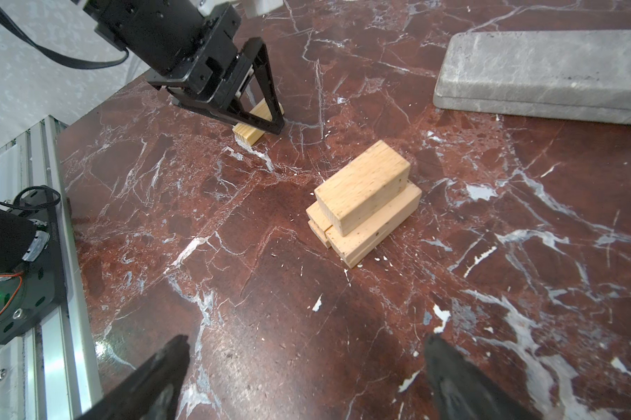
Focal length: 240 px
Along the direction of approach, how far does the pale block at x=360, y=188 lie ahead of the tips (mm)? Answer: 85
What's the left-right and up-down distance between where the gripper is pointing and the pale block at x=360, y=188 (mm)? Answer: 40 to the right, 29 up
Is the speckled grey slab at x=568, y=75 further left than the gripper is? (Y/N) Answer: N
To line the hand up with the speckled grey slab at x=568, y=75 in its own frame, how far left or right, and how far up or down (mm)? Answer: 208 to the right, 93 up
